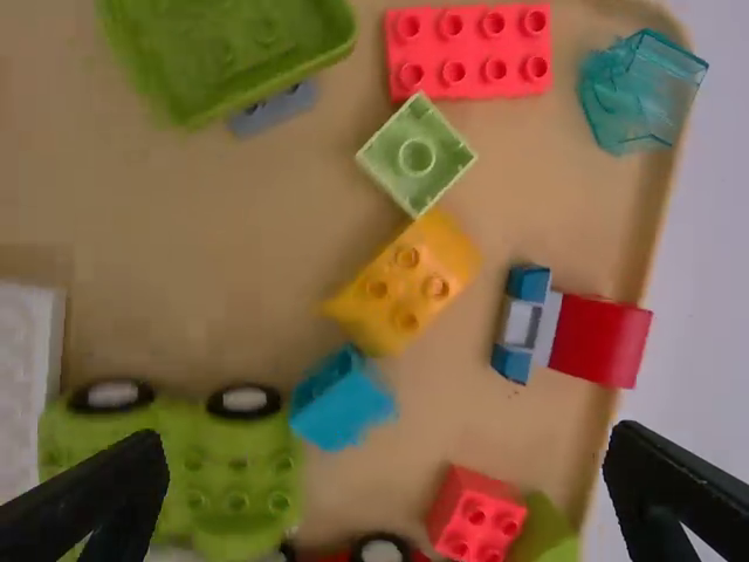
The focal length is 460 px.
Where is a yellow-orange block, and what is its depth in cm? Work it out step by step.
Pixel: (404, 285)
Opposite edges: (351, 337), (464, 235)
Size in the image = √((464 - 351)² + (337 - 235)²) = 152 px
Actual size ≈ 6.0 cm
Distance = focal length × actual size / size in the image = 460 × 6.0 / 152 = 18.2 cm
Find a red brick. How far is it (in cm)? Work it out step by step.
Pixel: (469, 49)
Opposite edges: (386, 55), (551, 49)
Size in the image = √((551 - 386)² + (55 - 49)²) = 165 px
Actual size ≈ 6.4 cm
Distance = focal length × actual size / size in the image = 460 × 6.4 / 165 = 17.8 cm
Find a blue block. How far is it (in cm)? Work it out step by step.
Pixel: (339, 402)
Opposite edges: (313, 372), (364, 437)
Size in the image = √((364 - 313)² + (437 - 372)²) = 83 px
Actual size ≈ 3.2 cm
Distance = focal length × actual size / size in the image = 460 × 3.2 / 83 = 17.7 cm
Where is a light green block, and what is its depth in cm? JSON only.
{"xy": [418, 155], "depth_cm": 16.5}
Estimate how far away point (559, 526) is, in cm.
19.9
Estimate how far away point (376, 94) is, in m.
0.180
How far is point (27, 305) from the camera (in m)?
0.165
